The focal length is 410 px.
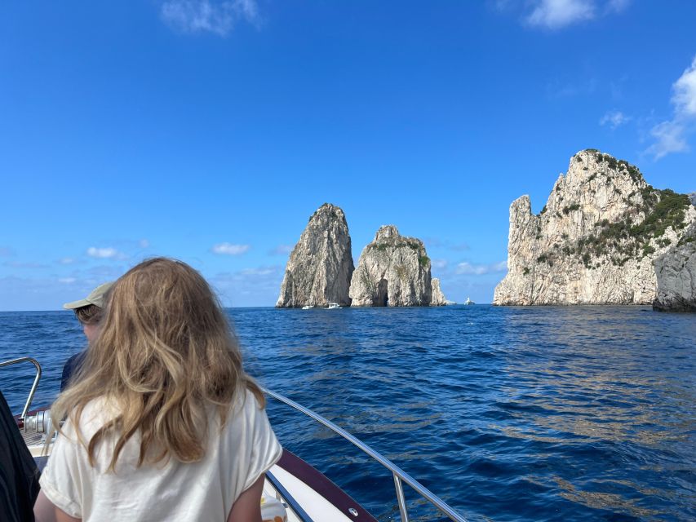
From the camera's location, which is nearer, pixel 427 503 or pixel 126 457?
pixel 126 457

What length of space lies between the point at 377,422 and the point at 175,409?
7.23 metres

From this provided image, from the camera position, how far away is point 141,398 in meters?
1.16

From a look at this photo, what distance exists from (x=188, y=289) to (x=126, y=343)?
0.24m

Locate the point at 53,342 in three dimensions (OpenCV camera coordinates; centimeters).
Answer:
(-1676, 462, 2336)

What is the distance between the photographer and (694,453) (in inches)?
249

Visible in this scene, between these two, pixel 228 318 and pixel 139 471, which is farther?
pixel 228 318

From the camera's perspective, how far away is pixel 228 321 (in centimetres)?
152

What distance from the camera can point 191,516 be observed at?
1.23m

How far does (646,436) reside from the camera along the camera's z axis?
7039 millimetres

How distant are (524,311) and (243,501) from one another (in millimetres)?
71993

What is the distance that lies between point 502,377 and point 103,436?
12.7 meters

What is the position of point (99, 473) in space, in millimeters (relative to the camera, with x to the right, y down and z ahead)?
(-704, 603, 1165)

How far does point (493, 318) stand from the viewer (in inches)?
1916

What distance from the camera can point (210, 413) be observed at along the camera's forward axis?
49.3 inches

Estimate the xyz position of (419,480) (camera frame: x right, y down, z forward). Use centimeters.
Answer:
(95, 292, 546)

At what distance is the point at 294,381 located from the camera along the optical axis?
11.8 m

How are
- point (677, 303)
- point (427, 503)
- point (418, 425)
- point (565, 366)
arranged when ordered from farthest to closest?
1. point (677, 303)
2. point (565, 366)
3. point (418, 425)
4. point (427, 503)

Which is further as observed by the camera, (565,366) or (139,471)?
(565,366)

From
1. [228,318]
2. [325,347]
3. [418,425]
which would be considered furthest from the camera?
[325,347]

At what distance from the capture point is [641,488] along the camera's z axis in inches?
210

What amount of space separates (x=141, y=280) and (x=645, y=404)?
11.0m

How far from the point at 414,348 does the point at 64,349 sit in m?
16.6
